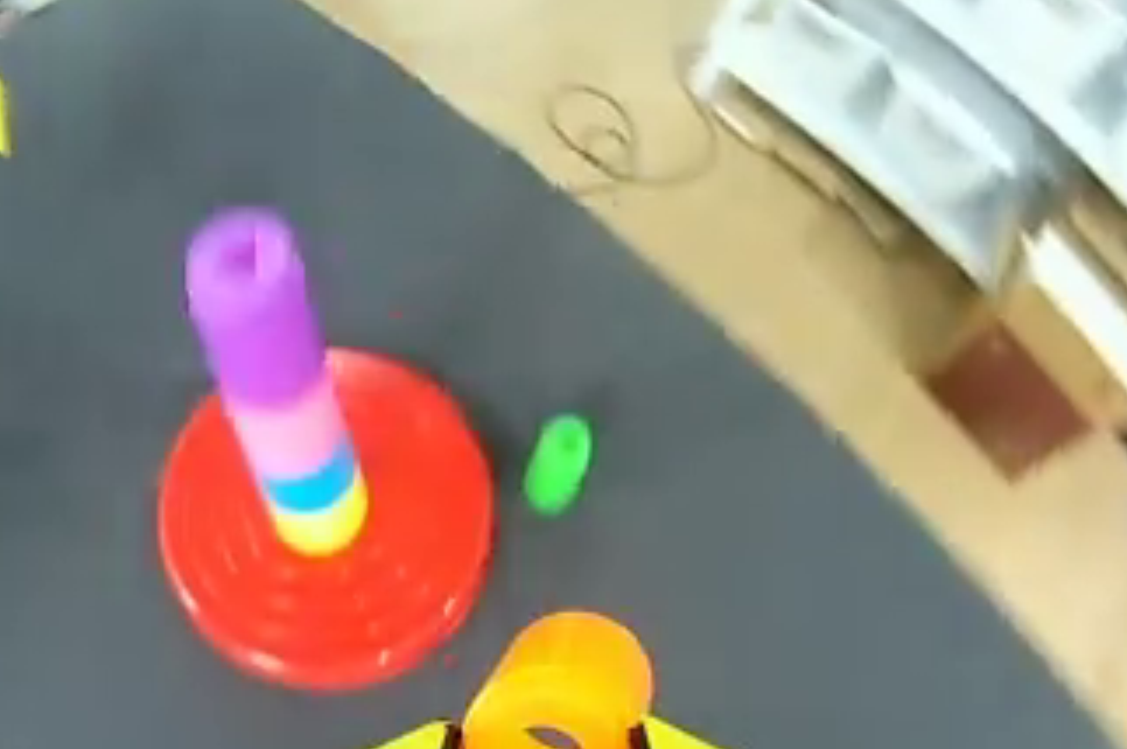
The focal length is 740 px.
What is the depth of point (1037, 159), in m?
1.271
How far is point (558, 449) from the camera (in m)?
0.349
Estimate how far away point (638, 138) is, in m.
1.461
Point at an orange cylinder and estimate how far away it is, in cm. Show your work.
Position in the image: (551, 701)
Endpoints: (467, 729), (635, 729)
Size in the image = 635 - 467 = 168 px
True size ≈ 2.6 cm
Depth = focal length × true size / size in the image = 740 × 2.6 / 168 = 11.5 cm
